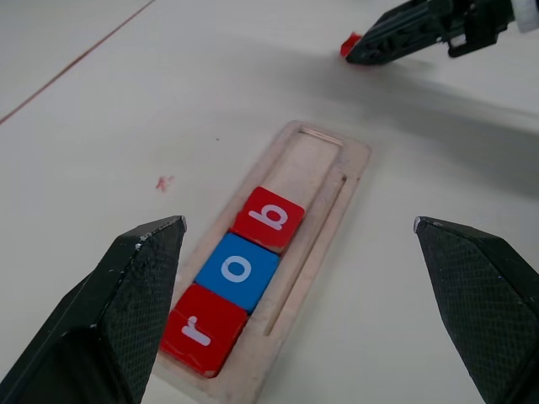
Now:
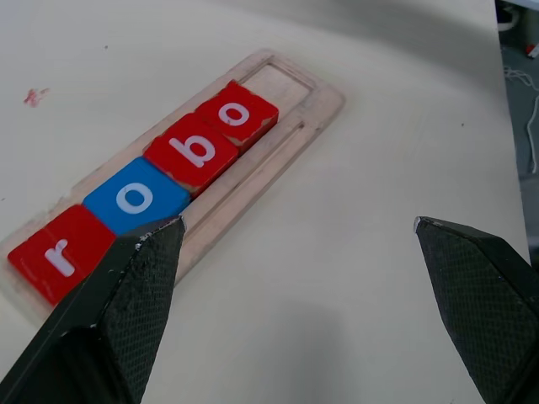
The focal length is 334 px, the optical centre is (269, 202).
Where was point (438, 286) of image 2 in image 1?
on the gripper
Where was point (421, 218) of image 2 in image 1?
on the gripper
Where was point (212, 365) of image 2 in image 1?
out of view
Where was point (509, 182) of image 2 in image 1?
out of view
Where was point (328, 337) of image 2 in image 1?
out of view
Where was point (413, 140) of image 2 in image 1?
hidden
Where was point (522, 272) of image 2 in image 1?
on the gripper
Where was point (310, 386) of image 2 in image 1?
out of view
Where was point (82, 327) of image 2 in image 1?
on the gripper
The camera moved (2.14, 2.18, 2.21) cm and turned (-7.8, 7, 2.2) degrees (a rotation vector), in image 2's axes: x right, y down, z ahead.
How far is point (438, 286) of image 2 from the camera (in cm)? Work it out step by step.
Match in image 1: it moves with the camera, so can't triangulate
Estimated depth: about 8.9 cm
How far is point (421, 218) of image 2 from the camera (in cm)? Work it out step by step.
Match in image 1: it moves with the camera, so can't triangulate
Estimated depth: about 10.0 cm
